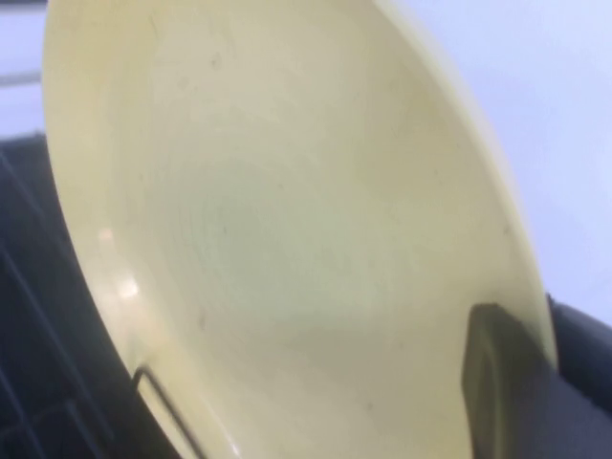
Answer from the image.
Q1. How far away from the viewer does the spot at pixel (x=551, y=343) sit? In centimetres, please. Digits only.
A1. 9.6

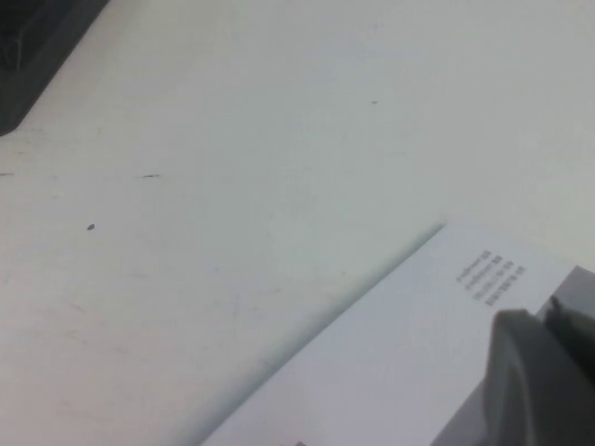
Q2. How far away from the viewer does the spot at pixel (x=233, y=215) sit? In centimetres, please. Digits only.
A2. 33.9

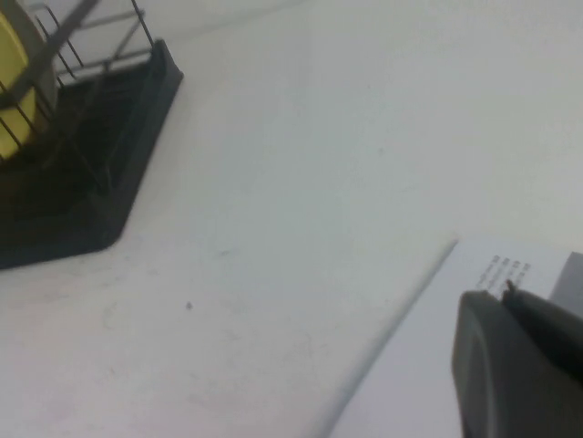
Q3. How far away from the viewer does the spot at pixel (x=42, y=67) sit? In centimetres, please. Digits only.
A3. 36.9

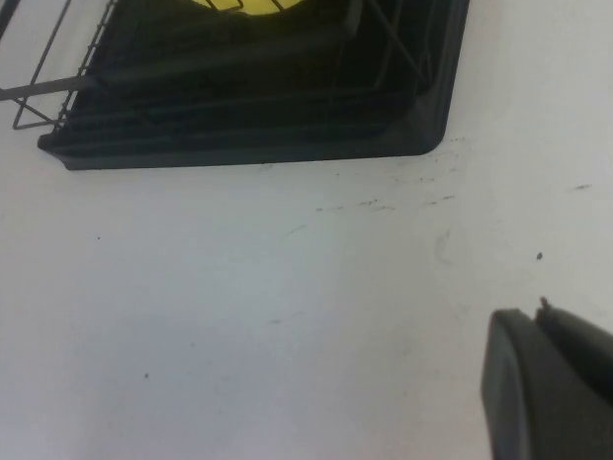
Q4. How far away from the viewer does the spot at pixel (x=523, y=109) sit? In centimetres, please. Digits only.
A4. 40.1

